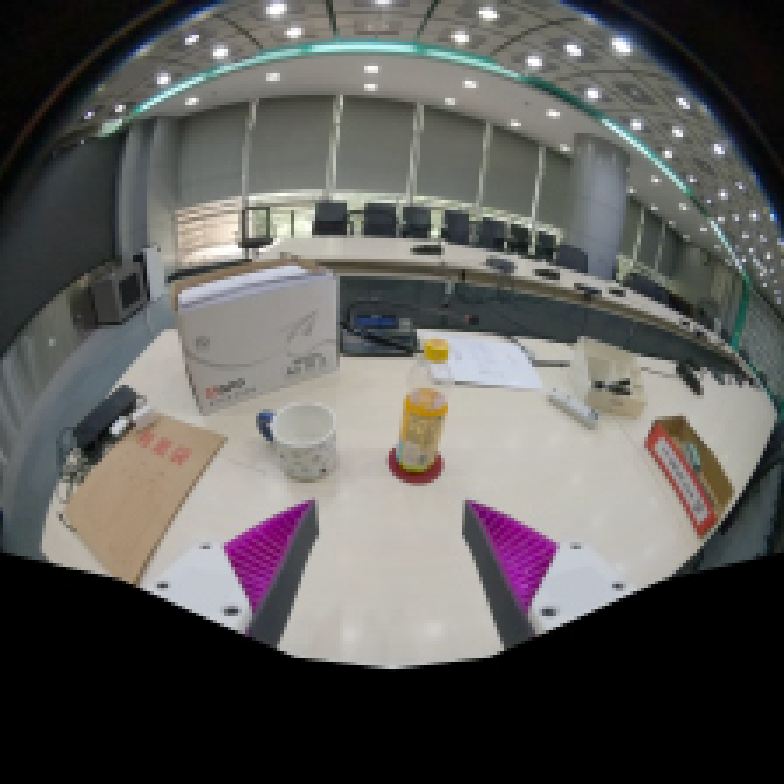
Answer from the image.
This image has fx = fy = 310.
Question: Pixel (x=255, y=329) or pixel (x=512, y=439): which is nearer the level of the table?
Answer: Pixel (x=512, y=439).

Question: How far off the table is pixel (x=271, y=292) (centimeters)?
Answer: 21.3 centimeters.

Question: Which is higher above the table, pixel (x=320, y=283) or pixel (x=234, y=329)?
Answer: Pixel (x=320, y=283).

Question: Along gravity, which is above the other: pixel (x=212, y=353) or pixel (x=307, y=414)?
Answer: Pixel (x=212, y=353).

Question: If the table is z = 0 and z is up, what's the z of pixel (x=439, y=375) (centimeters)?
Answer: 18.5 centimeters.

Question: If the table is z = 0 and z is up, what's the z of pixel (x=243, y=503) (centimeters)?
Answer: 0.0 centimeters.

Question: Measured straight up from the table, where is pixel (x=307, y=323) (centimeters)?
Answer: 13.7 centimeters.

